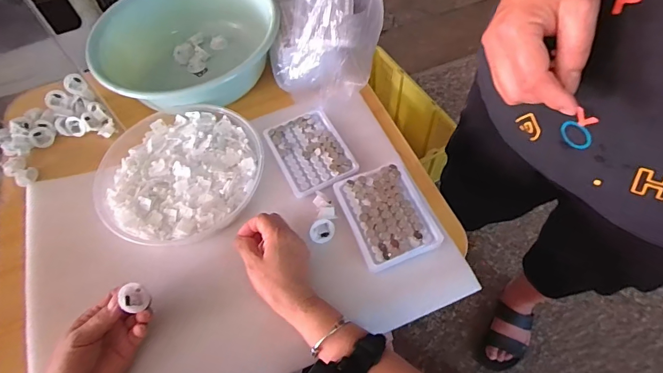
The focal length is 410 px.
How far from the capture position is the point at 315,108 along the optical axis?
2.046 ft

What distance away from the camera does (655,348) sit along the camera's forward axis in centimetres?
108.8

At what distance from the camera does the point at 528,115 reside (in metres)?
0.421

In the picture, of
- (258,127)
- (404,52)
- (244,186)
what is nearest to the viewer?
(244,186)

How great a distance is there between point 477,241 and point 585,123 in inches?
39.28

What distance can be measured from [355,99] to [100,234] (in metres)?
0.407

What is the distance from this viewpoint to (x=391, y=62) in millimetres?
1375

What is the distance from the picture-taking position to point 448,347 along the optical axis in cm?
113.9

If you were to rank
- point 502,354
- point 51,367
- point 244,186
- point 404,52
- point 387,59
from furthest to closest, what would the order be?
point 404,52 → point 387,59 → point 502,354 → point 244,186 → point 51,367

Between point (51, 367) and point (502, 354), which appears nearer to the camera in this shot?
point (51, 367)

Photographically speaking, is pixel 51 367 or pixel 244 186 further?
pixel 244 186

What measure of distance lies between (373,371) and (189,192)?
0.329m

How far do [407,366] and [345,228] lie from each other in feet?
0.593

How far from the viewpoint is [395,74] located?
53.72 inches

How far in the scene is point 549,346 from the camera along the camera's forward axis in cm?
111.5

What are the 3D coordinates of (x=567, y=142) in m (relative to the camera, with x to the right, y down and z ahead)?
(0.224, -0.041, 0.387)

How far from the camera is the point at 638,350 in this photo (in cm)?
108.7

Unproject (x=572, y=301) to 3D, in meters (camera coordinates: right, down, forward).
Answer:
(0.693, 0.331, 1.175)

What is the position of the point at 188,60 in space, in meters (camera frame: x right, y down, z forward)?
(-0.262, -0.231, 0.747)

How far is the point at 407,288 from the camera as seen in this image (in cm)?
48.7

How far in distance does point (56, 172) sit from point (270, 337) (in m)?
0.469

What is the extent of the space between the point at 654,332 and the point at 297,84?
47.06 inches

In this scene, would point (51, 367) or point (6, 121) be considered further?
point (6, 121)
